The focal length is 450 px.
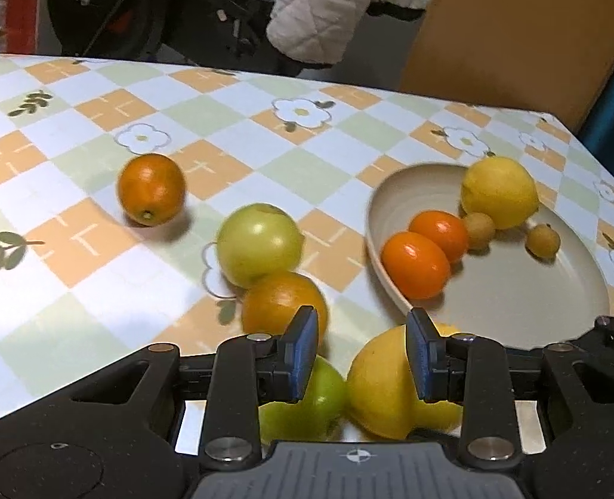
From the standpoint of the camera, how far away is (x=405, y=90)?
2.235ft

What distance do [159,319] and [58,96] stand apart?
0.814 feet

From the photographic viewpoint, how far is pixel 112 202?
0.27 metres

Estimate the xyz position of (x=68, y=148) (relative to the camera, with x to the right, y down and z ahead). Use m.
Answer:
(-0.181, -0.070, 0.294)

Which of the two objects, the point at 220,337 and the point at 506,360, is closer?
the point at 506,360

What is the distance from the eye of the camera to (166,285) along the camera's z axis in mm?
240

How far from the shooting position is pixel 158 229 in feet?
0.87

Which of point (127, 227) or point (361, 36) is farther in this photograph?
point (361, 36)

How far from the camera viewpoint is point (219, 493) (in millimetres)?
55

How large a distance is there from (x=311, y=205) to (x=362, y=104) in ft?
0.62

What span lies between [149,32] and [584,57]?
102.6 centimetres

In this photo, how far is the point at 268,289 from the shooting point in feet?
0.68

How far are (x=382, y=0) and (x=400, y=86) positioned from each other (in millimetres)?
212

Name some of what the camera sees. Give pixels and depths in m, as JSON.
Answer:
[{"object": "big lemon", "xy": [391, 385], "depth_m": 0.173}, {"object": "table", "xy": [42, 119], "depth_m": 0.310}, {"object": "beige plate", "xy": [525, 298], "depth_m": 0.289}, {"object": "pale green apple", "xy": [260, 245], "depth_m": 0.225}]

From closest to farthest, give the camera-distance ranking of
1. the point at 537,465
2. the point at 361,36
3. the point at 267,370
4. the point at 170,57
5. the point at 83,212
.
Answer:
the point at 537,465 → the point at 267,370 → the point at 83,212 → the point at 361,36 → the point at 170,57

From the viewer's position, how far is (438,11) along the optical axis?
1.886ft

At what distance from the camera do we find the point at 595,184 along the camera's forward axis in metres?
0.46

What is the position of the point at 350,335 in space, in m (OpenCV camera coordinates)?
(0.024, 0.048, 0.245)
